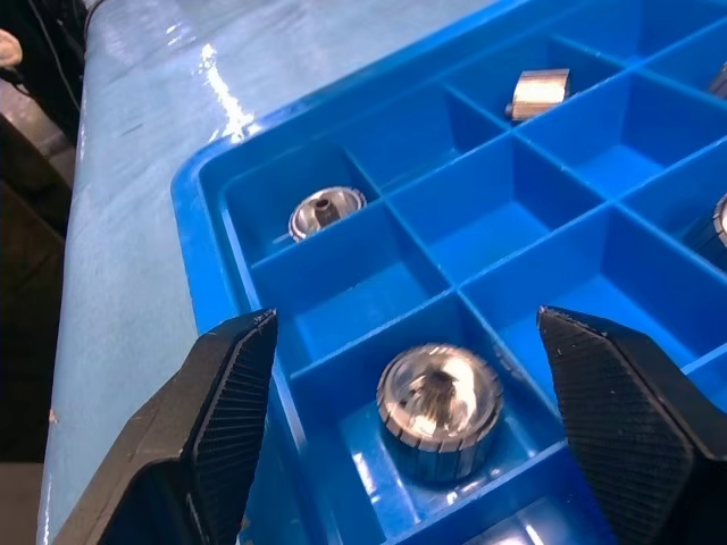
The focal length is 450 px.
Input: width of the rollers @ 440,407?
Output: about 3.2 cm
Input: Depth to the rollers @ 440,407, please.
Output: about 12.3 cm
